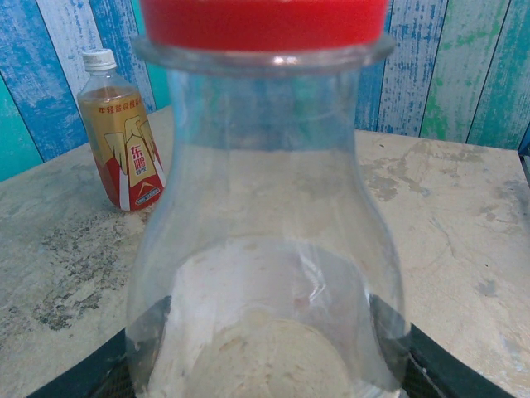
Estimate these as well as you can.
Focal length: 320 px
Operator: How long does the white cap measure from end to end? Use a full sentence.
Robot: The actual length of the white cap is close to 29 mm.
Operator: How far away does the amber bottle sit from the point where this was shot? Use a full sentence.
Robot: The camera is separated from the amber bottle by 361 mm.
